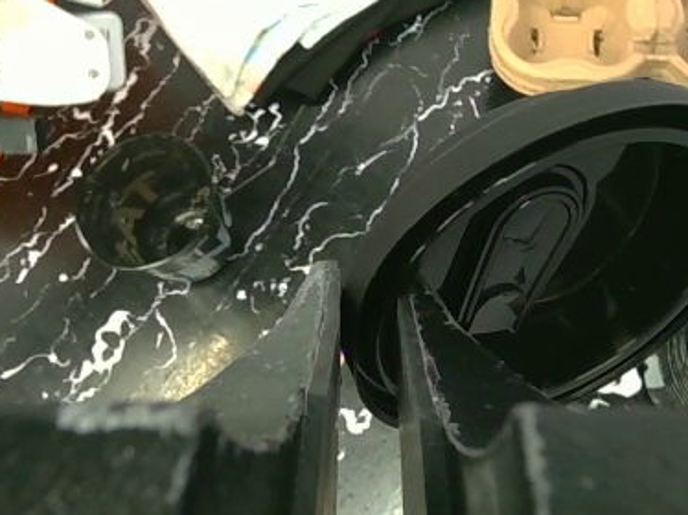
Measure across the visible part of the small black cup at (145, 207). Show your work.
True size ~ 9.4 cm
Opposite edges: (78, 207), (225, 207)
Size in the image = 225 - 78 = 147 px
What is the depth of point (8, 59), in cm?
37.2
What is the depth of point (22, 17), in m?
0.36
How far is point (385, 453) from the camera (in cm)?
46.1
